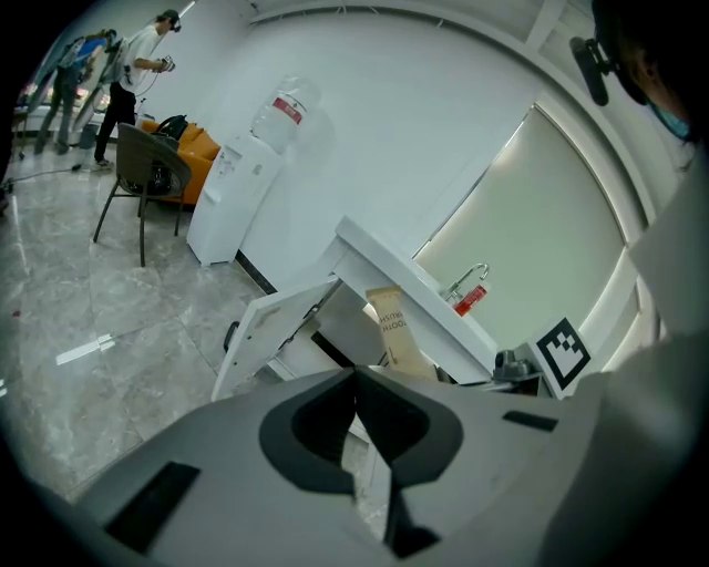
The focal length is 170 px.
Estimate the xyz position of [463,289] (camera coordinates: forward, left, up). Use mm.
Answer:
(909, -664, -32)

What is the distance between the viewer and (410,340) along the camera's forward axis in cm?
18.3

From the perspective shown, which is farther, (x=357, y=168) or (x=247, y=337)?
(x=357, y=168)

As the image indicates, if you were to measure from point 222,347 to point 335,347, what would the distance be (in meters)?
0.67

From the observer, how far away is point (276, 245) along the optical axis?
1038 mm

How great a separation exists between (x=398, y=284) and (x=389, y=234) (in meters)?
0.55

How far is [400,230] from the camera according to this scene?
33.24 inches

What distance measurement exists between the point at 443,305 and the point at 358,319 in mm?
666

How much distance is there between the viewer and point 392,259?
1.247 feet

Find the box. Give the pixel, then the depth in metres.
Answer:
(398, 327), 0.190 metres

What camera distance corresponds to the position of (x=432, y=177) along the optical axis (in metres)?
0.75

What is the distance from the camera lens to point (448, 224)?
0.90 m

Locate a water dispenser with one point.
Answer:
(239, 183)

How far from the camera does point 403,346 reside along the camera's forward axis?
0.592 ft

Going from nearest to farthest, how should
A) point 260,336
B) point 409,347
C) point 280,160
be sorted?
point 409,347 → point 260,336 → point 280,160

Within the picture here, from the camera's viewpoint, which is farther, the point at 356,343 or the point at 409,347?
the point at 356,343

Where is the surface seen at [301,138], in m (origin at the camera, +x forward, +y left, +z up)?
(0.848, 0.336, 0.938)

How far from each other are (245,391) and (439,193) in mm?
1340

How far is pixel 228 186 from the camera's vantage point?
0.72 m
